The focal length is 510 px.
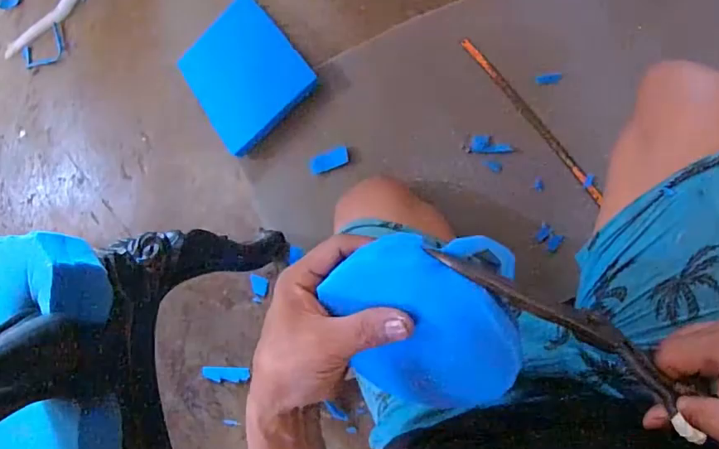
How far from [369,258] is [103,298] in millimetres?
241

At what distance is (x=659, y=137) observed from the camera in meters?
0.39

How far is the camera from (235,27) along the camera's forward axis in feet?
2.53

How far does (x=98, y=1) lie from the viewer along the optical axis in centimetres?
93.1

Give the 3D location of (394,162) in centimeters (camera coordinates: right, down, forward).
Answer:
(4.8, -8.6, 70.7)

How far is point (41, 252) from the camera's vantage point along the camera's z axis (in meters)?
0.33

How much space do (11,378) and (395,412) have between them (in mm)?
342

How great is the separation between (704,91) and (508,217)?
0.33m

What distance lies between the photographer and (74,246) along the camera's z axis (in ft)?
1.21

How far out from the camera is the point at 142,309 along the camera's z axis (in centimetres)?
43.2

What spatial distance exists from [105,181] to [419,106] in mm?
619

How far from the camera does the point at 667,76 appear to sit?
0.39 meters

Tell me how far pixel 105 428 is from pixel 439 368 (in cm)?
28.6

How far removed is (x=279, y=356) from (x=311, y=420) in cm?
7.2

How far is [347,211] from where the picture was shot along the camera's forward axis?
649 millimetres

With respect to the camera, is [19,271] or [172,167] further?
[172,167]

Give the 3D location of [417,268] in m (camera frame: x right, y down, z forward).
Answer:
(0.031, 0.023, 0.267)

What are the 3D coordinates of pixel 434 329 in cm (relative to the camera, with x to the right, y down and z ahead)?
(4.2, 5.9, 28.0)

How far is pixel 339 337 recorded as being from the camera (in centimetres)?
29.0
